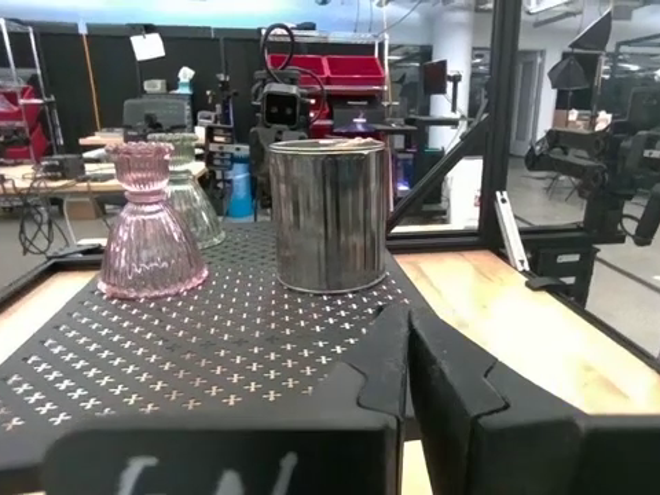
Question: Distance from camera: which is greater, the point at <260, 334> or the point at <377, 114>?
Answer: point at <377, 114>

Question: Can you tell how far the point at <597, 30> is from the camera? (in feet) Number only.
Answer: 13.9

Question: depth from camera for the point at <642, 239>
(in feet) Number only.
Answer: 2.3

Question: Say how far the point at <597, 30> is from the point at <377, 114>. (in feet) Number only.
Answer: 8.0

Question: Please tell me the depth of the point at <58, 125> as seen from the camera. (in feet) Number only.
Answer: 15.5

